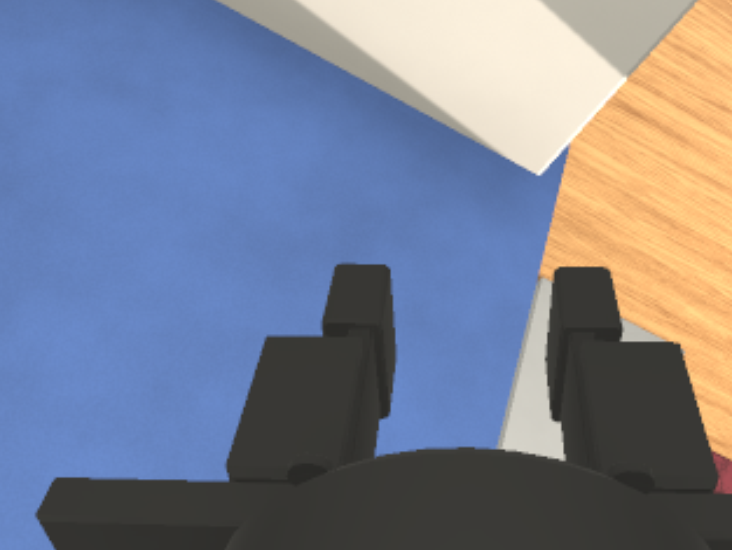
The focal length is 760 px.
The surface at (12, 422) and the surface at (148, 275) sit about 49 mm from each other.
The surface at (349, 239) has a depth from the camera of 243 mm.
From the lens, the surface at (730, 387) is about 1613 mm away.
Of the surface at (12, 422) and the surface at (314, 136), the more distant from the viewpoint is the surface at (314, 136).
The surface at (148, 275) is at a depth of 216 mm.
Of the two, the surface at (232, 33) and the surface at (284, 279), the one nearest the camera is the surface at (284, 279).
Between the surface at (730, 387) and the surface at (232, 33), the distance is 1624 mm.
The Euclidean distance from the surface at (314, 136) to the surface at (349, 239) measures 40 mm.
